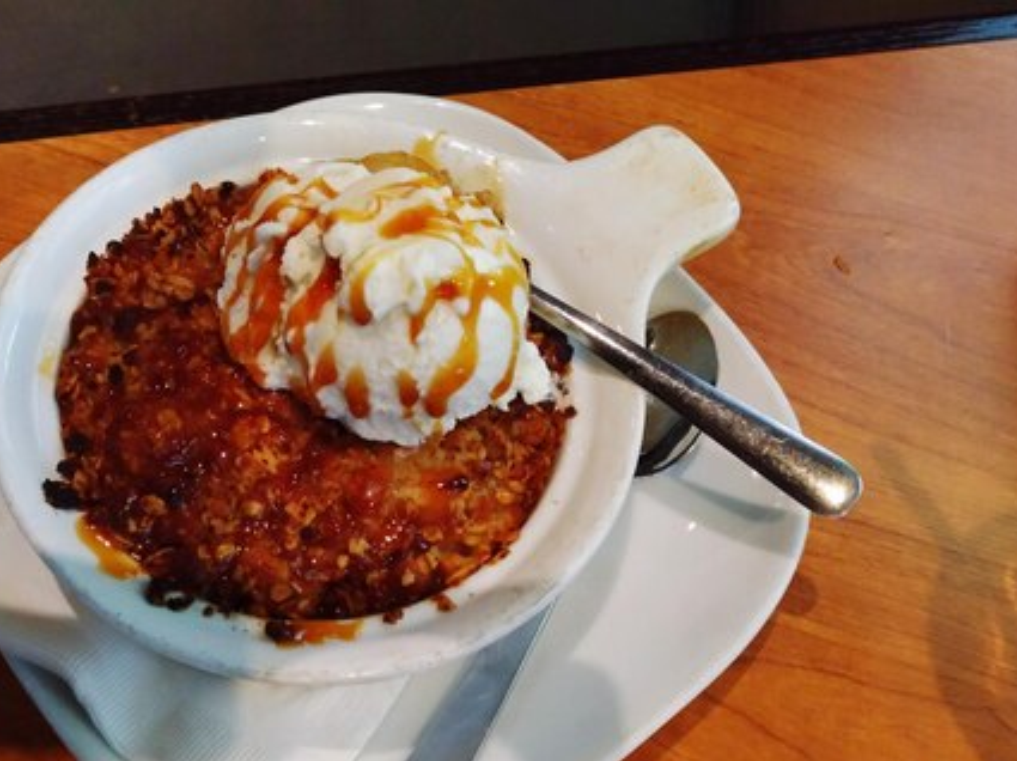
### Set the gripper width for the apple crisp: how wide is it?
11.1 cm.

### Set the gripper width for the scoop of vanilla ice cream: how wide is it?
6.1 cm.

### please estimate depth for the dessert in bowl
33.0 cm.

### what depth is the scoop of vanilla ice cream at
33.0 cm.

